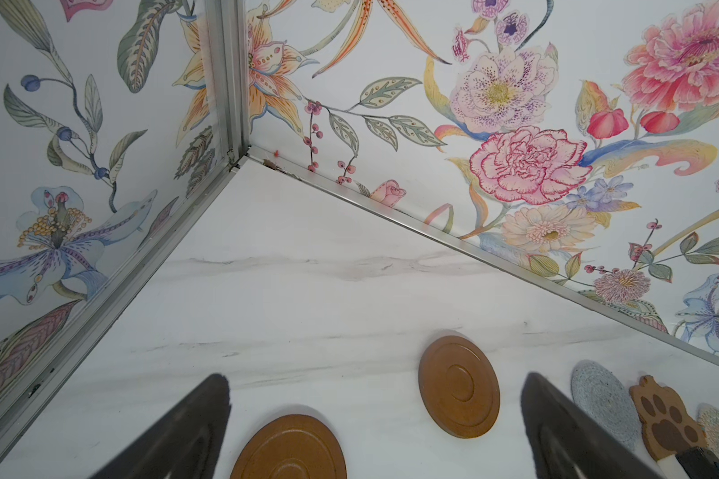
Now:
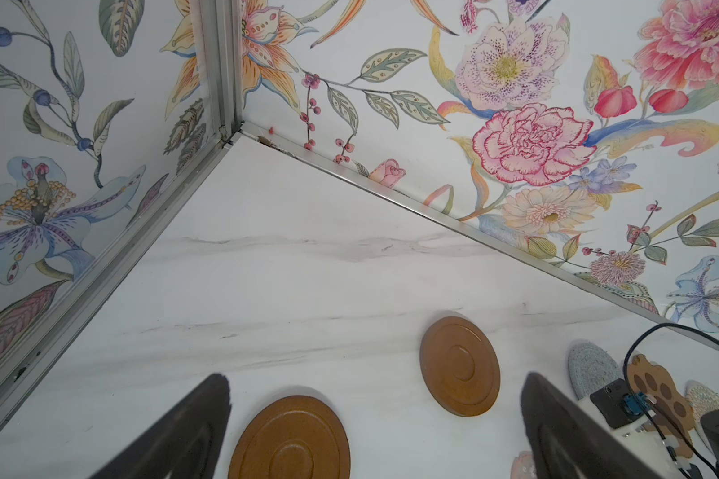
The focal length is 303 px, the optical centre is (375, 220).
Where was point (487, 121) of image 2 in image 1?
[482, 143]
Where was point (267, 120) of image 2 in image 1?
[273, 144]
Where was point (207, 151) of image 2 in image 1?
[215, 175]
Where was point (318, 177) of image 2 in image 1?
[321, 197]
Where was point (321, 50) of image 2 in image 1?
[322, 79]
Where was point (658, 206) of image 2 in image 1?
[658, 224]
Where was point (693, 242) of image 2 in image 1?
[698, 259]
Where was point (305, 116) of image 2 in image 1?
[308, 140]
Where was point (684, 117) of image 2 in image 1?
[677, 137]
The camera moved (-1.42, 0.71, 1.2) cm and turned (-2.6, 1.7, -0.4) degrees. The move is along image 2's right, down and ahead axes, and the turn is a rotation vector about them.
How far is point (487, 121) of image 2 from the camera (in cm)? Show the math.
Same point in image 1: (482, 143)
Lens distortion: small
Corrected for the turn = (482, 143) rotated by (2.6, -1.7, 0.4) degrees = (474, 130)
Parallax in x = 474 - 487 = -13 px
Pixels from centre = 474 - 375 = 99 px
Depth = (focal length * move right - pixels from centre * move ahead) / parallax = (303 * (-1.42) - 99 * 1.2) / (-13) = (-430.26 - 118.8) / (-13) = -549.06 / (-13) = 42.2 cm
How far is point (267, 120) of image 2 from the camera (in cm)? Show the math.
Same point in image 1: (273, 144)
Lens distortion: small
Corrected for the turn = (273, 144) rotated by (2.6, -1.7, 0.4) degrees = (262, 128)
Parallax in y = 128 - 120 = 8 px, too small to triangulate
Depth by eye: about 50.4 cm
